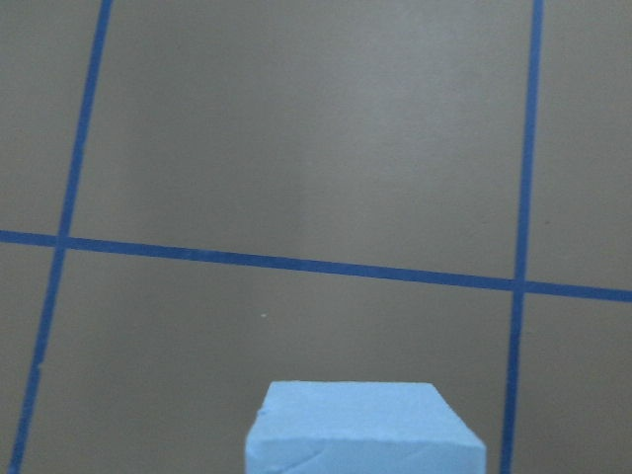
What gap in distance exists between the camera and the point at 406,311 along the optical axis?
38.1cm

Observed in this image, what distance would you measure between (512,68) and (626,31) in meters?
0.12

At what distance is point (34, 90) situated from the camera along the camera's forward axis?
40.2cm

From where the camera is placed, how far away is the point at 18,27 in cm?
41.0

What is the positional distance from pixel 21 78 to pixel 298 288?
0.31 metres

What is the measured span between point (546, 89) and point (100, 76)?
0.40 meters

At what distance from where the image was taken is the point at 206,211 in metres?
0.39

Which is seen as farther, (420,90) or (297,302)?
(420,90)

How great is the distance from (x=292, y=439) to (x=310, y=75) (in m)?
0.36

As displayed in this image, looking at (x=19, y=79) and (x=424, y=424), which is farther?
(x=19, y=79)

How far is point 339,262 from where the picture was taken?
0.39 meters

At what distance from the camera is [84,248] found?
0.39m

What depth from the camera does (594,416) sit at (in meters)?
0.37

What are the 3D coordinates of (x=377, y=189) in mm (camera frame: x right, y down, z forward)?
(53, -40, 395)

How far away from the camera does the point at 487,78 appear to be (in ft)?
1.35

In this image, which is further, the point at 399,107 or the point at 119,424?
the point at 399,107

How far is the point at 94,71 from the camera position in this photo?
406mm

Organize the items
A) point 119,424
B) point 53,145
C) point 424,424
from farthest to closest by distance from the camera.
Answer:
point 53,145
point 119,424
point 424,424

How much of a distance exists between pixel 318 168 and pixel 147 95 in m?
0.17

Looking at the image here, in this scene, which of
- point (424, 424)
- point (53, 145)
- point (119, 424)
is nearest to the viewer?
point (424, 424)

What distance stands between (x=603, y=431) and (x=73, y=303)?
1.477 ft

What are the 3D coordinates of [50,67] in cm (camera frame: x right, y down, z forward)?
(-23.7, -15.0, 40.6)

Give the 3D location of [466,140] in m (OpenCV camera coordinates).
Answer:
(0.133, -0.084, 0.402)
